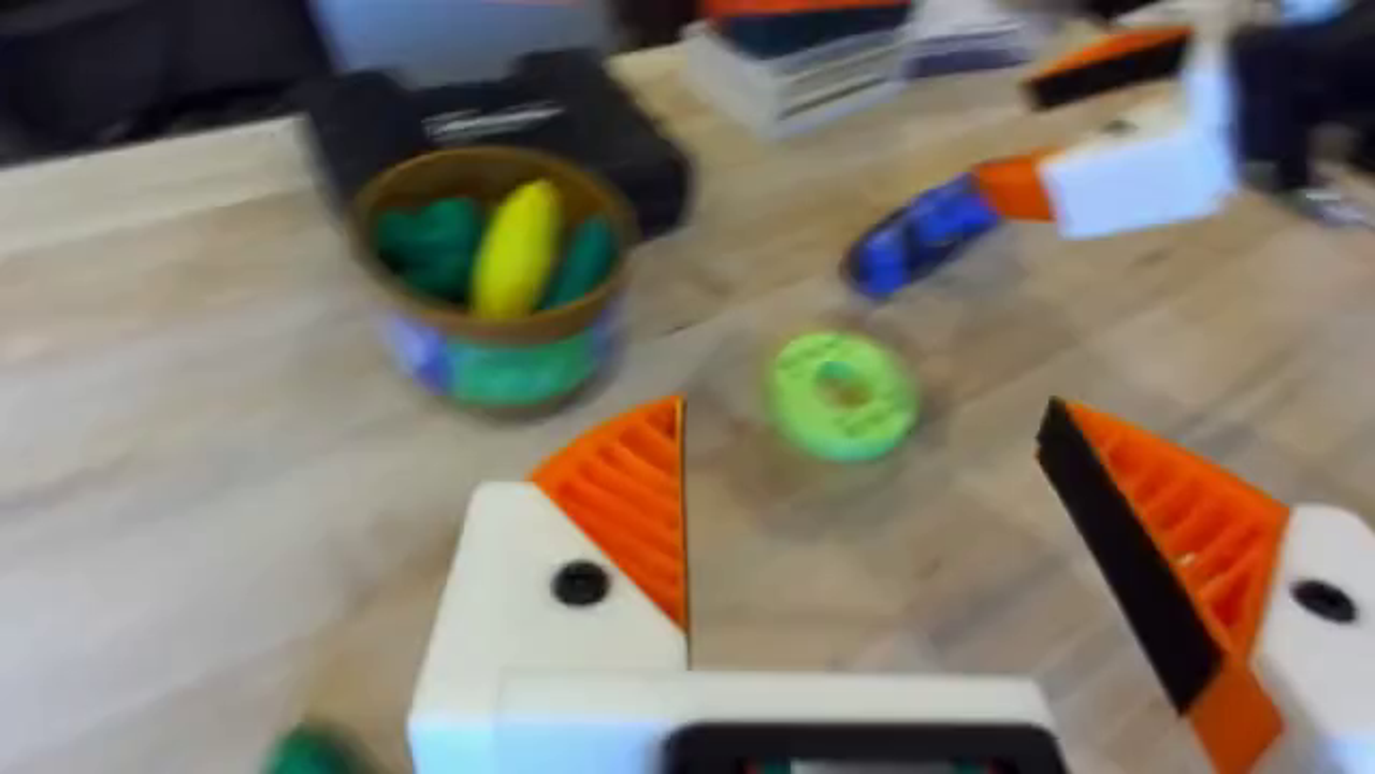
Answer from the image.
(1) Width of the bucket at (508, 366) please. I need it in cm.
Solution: about 12.7 centimeters
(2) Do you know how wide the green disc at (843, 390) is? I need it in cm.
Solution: about 9.3 centimeters
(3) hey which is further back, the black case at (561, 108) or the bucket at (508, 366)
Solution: the black case
